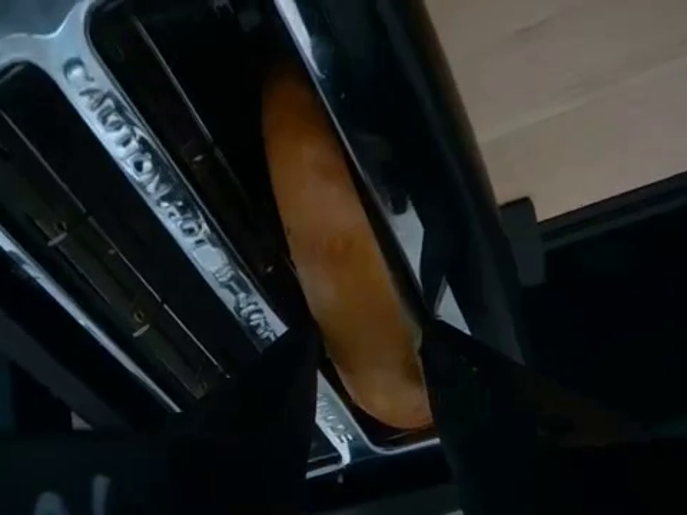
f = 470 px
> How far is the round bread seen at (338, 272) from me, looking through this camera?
~0.100 m
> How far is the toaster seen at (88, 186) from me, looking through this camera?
~0.102 m
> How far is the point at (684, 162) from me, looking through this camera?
~0.256 m
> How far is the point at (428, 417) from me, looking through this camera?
~0.119 m
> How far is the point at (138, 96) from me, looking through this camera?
~0.088 m
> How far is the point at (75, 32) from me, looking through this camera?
~0.079 m
